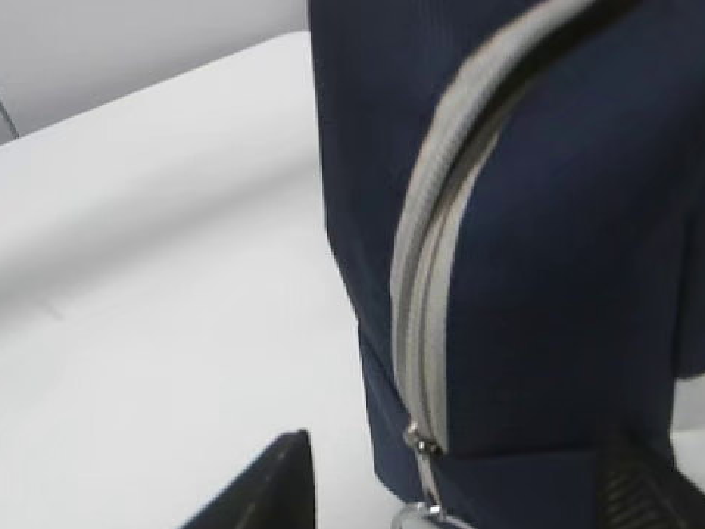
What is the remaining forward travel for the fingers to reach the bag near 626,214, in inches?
About 1.1 in.
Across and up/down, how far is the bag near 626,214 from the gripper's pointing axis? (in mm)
Right 33 mm / up 37 mm.
